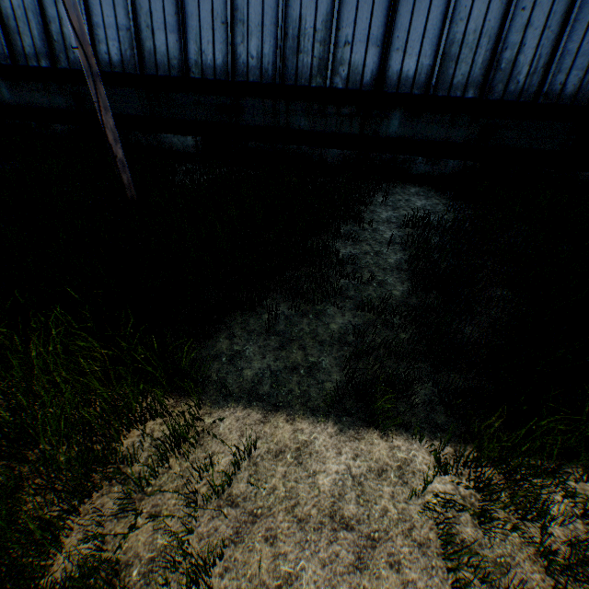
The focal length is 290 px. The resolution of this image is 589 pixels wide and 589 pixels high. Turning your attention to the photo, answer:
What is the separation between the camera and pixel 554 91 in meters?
7.96

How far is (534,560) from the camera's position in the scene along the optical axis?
2.37 meters

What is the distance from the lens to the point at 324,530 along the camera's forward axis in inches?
96.8

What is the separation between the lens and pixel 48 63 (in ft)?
30.6

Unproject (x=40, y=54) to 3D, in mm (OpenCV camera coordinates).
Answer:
(-7964, -7530, 9250)

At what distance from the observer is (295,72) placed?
28.1 ft

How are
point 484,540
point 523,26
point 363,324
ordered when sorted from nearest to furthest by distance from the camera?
point 484,540
point 363,324
point 523,26

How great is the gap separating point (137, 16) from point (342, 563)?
12824mm

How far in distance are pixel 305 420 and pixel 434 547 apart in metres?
1.47

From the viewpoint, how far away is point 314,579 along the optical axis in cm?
223

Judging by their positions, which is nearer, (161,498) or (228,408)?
(161,498)

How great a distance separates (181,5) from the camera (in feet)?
27.0

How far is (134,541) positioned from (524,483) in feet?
10.9

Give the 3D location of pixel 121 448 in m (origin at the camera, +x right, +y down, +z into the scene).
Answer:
(-1.55, 1.38, 2.64)

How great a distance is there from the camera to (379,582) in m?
2.23

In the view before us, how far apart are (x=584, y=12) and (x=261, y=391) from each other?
1165 centimetres

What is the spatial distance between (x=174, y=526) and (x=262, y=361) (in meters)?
1.79

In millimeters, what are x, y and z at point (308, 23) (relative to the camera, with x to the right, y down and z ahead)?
(389, -7391, 8031)

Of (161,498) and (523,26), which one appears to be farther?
(523,26)

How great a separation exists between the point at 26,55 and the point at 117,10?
11.6 feet

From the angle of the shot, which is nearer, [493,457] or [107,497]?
[107,497]

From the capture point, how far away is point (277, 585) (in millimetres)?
2193

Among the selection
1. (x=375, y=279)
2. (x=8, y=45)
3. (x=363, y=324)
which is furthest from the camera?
(x=8, y=45)
